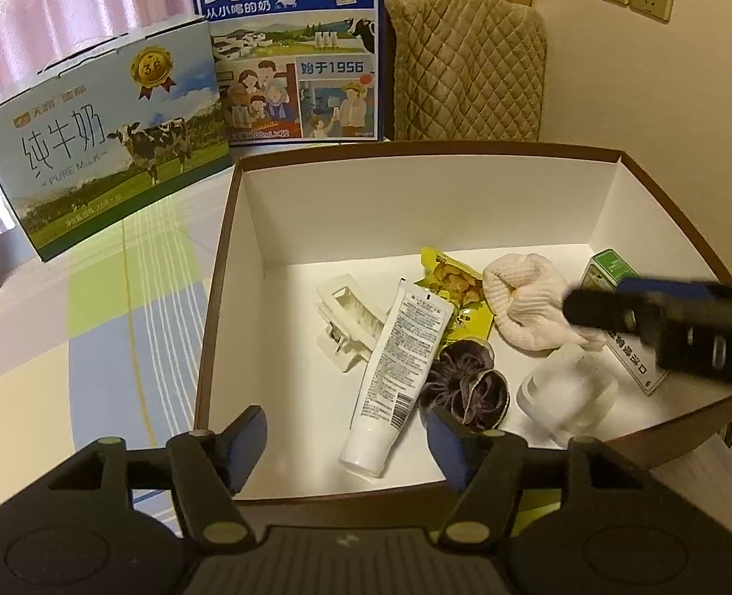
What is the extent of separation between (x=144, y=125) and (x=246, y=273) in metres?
0.259

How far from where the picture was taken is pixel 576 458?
8.1 cm

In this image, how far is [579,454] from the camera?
0.082 metres

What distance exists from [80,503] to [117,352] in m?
0.305

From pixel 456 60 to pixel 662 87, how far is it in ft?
1.278

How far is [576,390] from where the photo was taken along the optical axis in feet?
0.847

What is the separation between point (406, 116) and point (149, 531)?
678 mm

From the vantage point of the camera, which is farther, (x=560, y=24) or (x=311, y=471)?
(x=560, y=24)

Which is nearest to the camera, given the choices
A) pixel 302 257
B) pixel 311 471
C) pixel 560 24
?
pixel 311 471

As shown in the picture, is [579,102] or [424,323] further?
[579,102]

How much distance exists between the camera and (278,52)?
0.437m

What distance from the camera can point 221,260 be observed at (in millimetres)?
225

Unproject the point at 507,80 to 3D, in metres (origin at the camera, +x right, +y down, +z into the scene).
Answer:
(0.279, -0.425, 0.702)

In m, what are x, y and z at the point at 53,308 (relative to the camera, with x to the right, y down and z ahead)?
(-0.324, 0.008, 0.343)

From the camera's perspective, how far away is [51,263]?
15.19 inches

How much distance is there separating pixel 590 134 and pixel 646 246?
1.834 feet

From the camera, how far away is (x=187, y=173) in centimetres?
46.3

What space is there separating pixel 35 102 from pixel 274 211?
0.285 meters

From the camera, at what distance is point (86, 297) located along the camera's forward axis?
1.158 ft

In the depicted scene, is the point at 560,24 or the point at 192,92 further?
the point at 560,24

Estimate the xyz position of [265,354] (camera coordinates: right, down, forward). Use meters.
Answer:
(-0.077, 0.043, 0.310)

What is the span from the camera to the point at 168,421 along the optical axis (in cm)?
27.4

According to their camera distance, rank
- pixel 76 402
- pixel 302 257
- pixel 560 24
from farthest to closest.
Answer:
pixel 560 24 > pixel 302 257 > pixel 76 402
